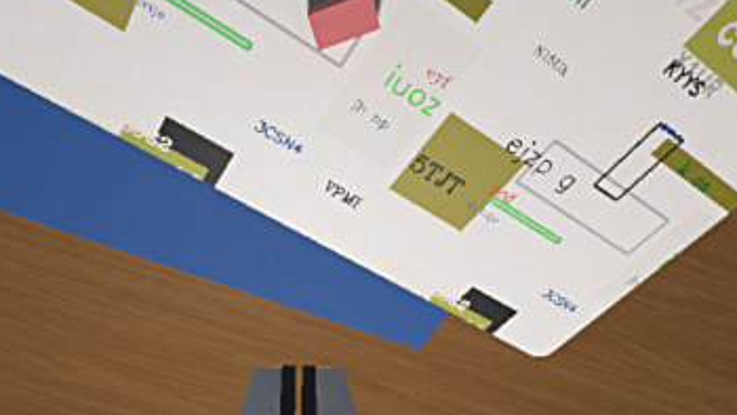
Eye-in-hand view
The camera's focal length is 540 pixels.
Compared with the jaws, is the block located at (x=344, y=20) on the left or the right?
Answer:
Right!
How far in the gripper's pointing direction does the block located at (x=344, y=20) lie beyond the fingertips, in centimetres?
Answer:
22.2 centimetres along the approach axis.
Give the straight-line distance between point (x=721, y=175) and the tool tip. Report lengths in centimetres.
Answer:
I estimate 35.5 centimetres.
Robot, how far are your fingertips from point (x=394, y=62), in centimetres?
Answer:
24.1 centimetres away.
